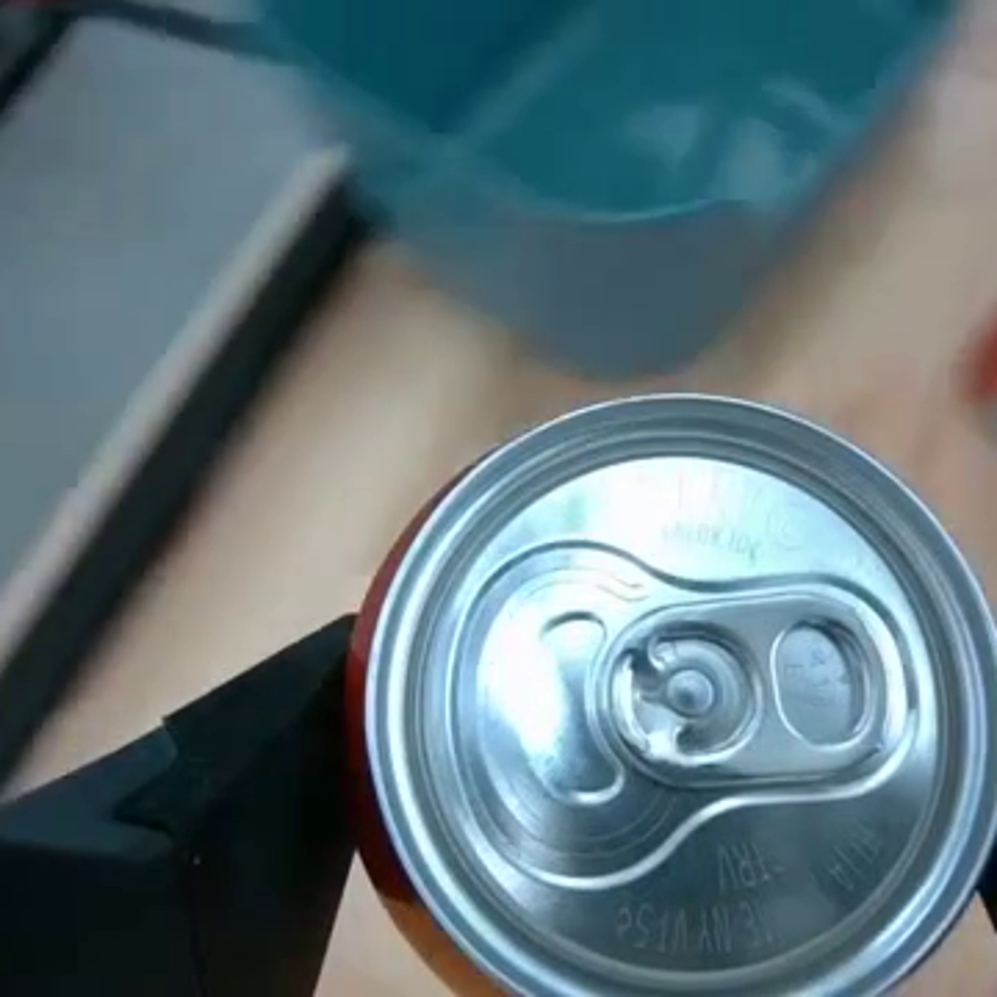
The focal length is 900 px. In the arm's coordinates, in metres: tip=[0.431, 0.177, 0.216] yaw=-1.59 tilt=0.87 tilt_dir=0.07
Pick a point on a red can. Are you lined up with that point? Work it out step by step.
Red can: pixel (685, 679)
Where the gripper would land if it went straight down: (656, 663)
Gap right in the image ≈ 0.003 m
Gap up in the image ≈ -0.013 m
Image right, in the arm's axes = (cos(yaw), sin(yaw)) = (cos(-1.59), sin(-1.59)) = (-0.019, -1.000)
Image up, in the arm's axes = (-sin(yaw), cos(yaw)) = (1.000, -0.019)
Move = gap right * image right + gap up * image up = 0.003 * (-0.019, -1.000) + (-0.013) * (1.000, -0.019) = (-0.013, -0.003) m
Target = tip + move = (0.431, 0.177) + (-0.013, -0.003) = (0.418, 0.174) m
Distance to move = sqrt((-0.013)^2 + (-0.003)^2) = 0.013 m
Lined up (within 0.02 m)? 0.013 < 0.02, so yes
